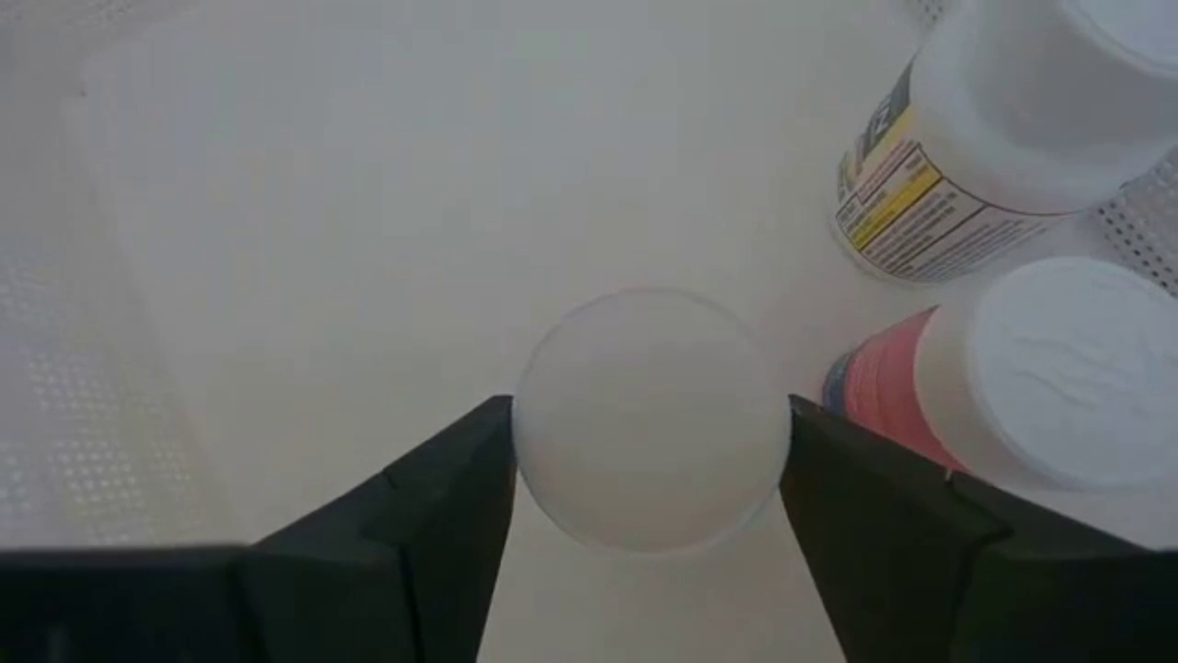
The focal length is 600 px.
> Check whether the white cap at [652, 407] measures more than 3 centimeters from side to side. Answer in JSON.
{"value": true}
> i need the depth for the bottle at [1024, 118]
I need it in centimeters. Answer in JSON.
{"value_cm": 11}
